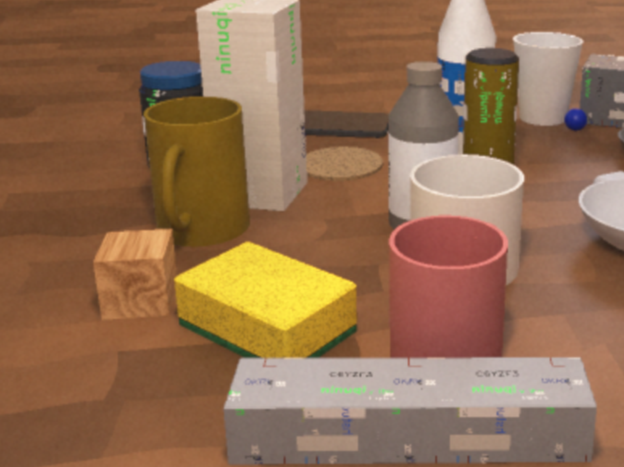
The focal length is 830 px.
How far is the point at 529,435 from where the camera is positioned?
18.38 inches

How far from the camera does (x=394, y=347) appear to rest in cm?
56.2

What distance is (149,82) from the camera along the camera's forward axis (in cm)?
84.6

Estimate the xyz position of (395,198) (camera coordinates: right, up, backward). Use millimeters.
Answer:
(74, 30, -735)

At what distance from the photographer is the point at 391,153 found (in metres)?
0.72

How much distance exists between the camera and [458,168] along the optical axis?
2.267 feet

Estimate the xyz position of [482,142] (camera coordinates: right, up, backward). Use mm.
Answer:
(167, 89, -801)

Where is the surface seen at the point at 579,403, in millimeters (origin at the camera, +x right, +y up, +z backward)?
(148, -95, -457)

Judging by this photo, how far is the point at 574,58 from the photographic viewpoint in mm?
950

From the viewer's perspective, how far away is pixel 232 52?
0.74m

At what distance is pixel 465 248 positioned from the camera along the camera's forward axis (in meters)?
0.58

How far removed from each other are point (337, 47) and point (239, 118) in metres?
0.69

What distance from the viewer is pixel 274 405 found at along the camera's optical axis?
0.48m

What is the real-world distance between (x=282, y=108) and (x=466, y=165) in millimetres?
181
